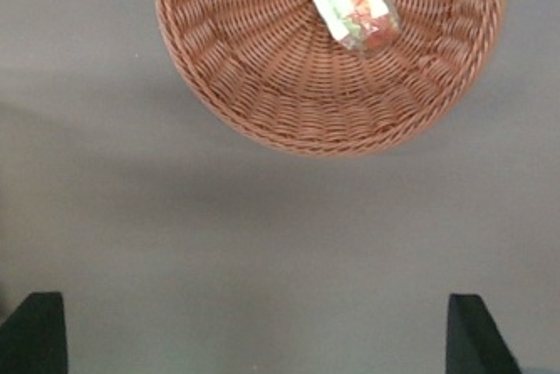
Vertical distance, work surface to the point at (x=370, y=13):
129 mm
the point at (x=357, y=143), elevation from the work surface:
55 mm
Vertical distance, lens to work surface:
605 mm
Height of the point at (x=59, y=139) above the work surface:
0 mm
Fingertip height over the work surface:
460 mm
